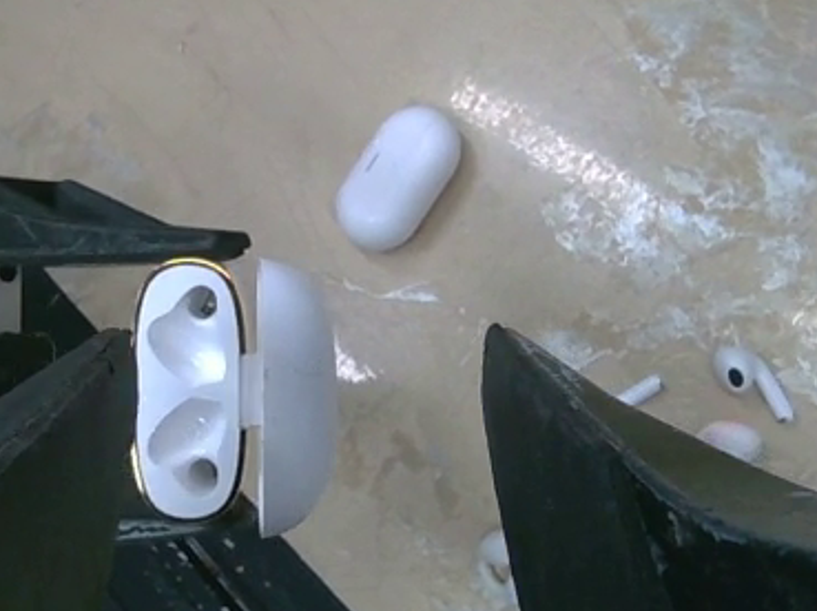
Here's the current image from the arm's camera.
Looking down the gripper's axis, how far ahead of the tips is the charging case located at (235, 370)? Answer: 0.9 centimeters.
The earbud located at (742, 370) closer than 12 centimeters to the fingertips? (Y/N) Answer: N.
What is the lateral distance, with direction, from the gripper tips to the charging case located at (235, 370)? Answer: 1.4 centimeters left.
